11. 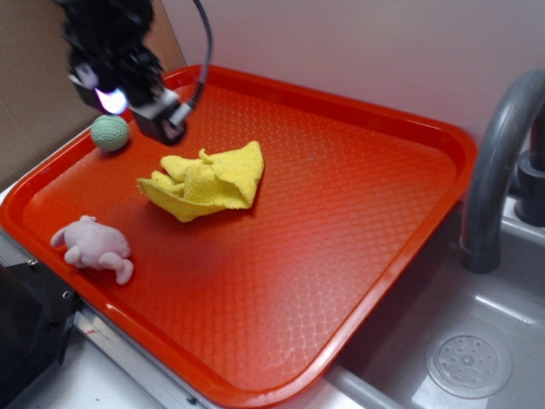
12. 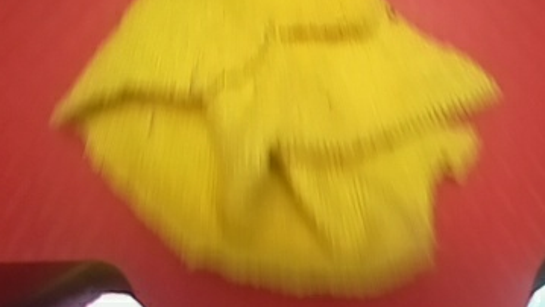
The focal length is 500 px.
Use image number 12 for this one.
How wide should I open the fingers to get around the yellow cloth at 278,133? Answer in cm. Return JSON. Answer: {"estimate_cm": 13.7}
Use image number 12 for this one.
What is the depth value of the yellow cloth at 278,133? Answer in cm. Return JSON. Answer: {"estimate_cm": 16.7}
